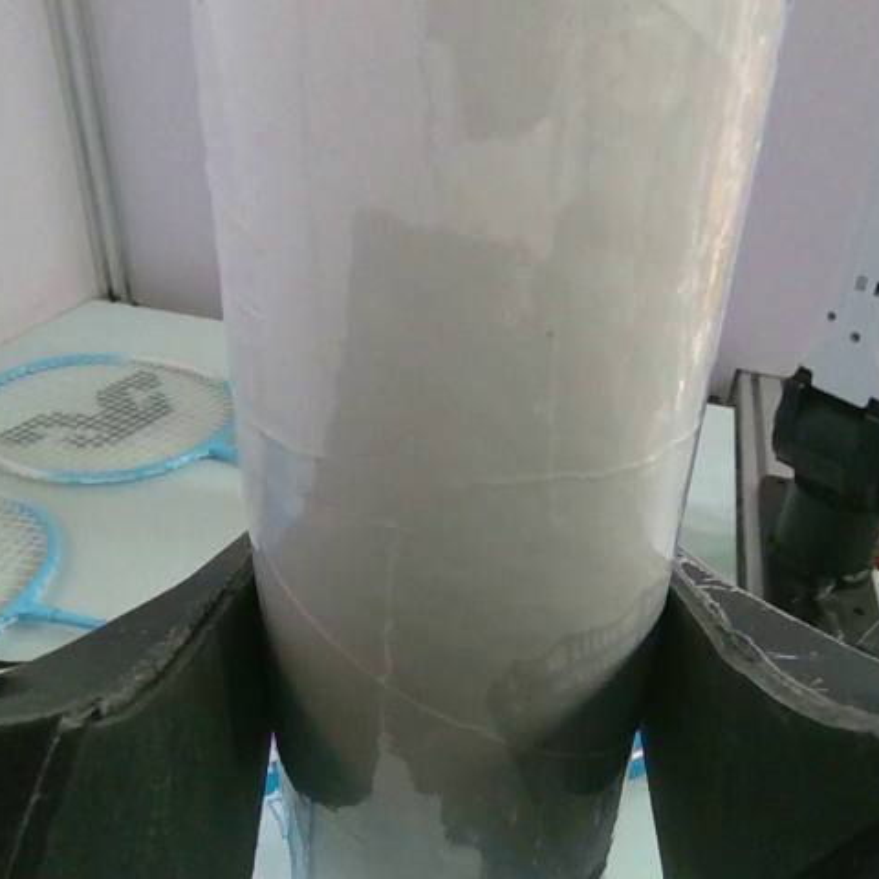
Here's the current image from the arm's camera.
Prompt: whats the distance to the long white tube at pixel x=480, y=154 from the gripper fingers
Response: 9.3 cm.

